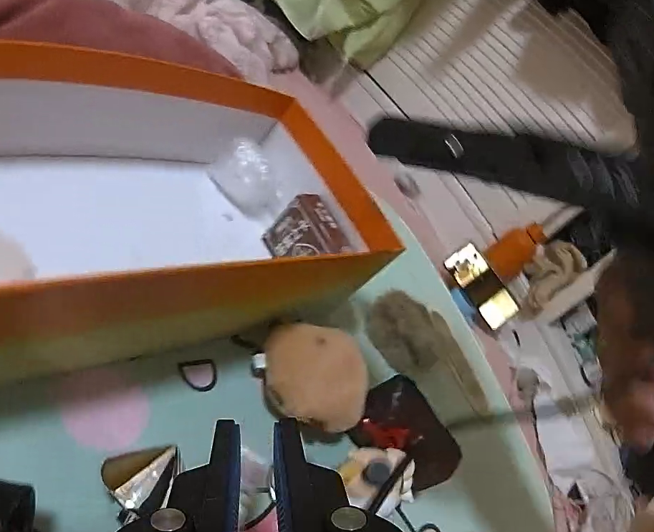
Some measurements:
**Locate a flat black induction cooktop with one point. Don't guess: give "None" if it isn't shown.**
None

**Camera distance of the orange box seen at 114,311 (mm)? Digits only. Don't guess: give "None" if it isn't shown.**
117

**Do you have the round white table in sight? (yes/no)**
No.

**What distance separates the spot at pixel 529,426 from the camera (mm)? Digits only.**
714

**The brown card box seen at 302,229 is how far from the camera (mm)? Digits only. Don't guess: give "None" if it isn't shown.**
245

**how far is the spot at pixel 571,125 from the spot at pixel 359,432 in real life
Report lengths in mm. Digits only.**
838

